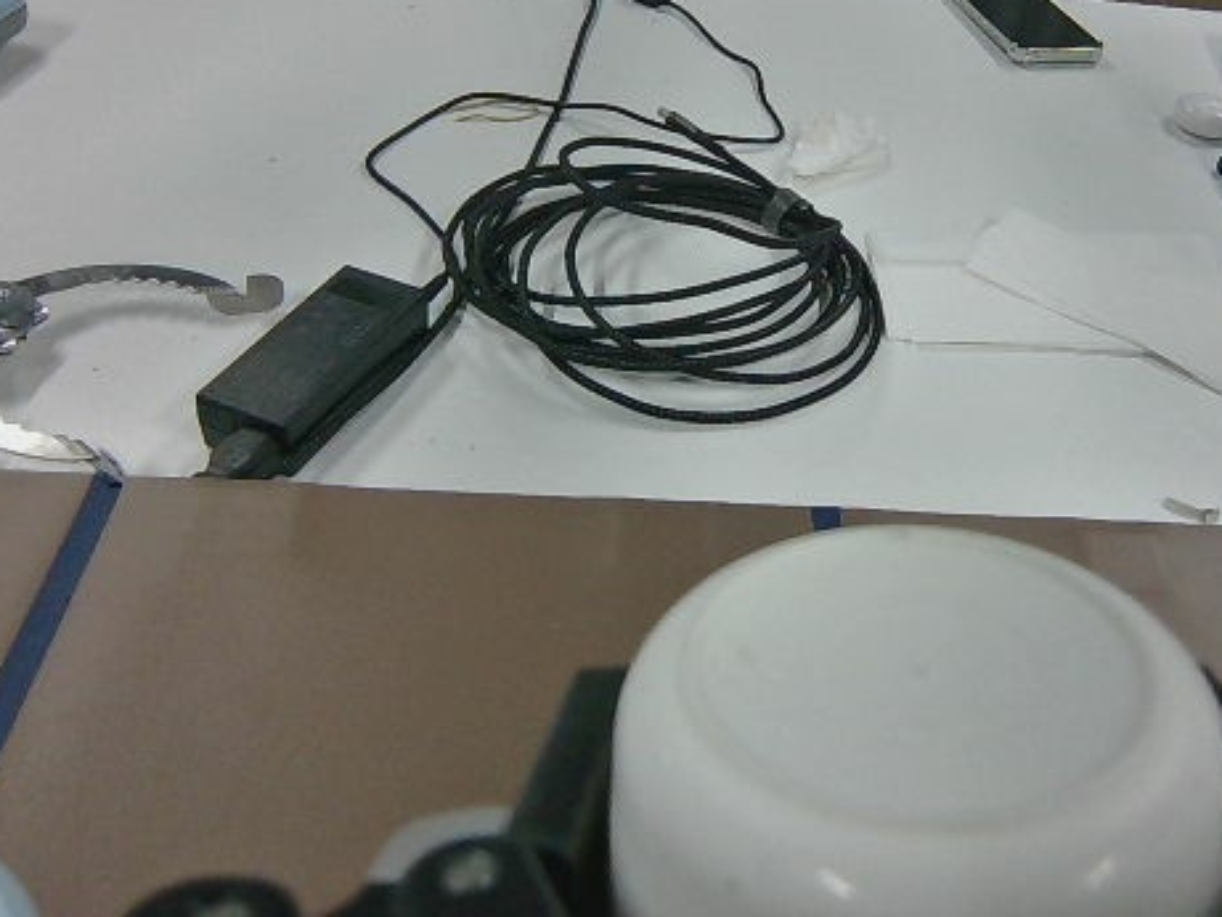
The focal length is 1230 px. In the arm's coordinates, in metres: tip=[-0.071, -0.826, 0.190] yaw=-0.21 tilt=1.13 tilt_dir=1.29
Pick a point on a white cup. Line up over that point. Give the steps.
White cup: at (921, 722)
Spot straight below the gripper: (888, 724)
Error right in the picture: about -0.006 m, after correcting for the viewing angle (in raw pixels, the point is right of the landing spot)
Error up in the picture: about -0.031 m
Picture right, in the arm's axes = (cos(yaw), sin(yaw)) = (cos(-0.21), sin(-0.21)) = (0.978, -0.208)
Picture up, in the arm's axes = (-sin(yaw), cos(yaw)) = (0.208, 0.978)
Move = error right * picture right + error up * picture up = -0.006 * (0.978, -0.208) + (-0.031) * (0.208, 0.978) = (-0.012, -0.029) m
Target = tip + move = (-0.071, -0.826) + (-0.012, -0.029) = (-0.083, -0.855) m
Distance to move = sqrt((-0.012)^2 + (-0.029)^2) = 0.031 m
Lined up before moving (within 0.02 m)? 0.031 >= 0.02, so no
